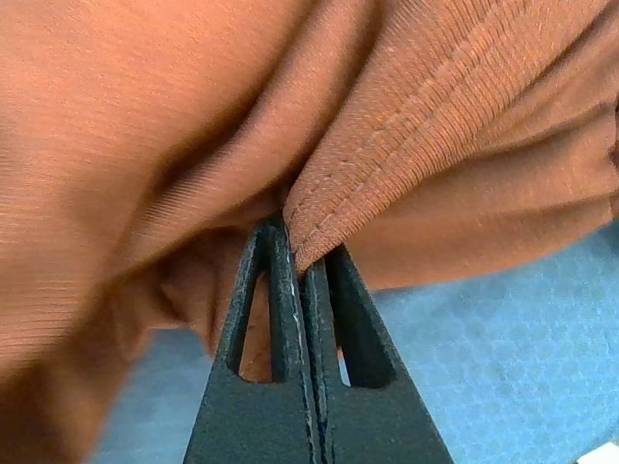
> distance camera the shorts located at 373,152
Give it in meters.
0.101 m
> distance camera pixel 510,193
Give it in meters.
0.134 m
> distance camera pixel 315,423
Give it in meters.
0.077 m
> distance camera pixel 561,280
Give it in meters.
0.178 m
> distance camera pixel 491,328
Give it in meters.
0.173 m
> distance camera pixel 442,45
Give it in meters.
0.096 m
